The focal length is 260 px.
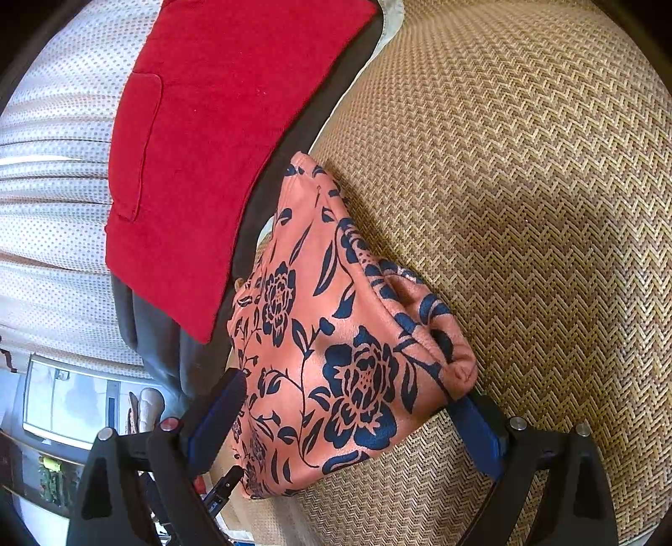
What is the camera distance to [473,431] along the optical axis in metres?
0.067

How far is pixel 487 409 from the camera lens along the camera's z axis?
6.8cm

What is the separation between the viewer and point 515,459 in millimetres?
44

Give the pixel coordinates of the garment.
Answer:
(349,336)
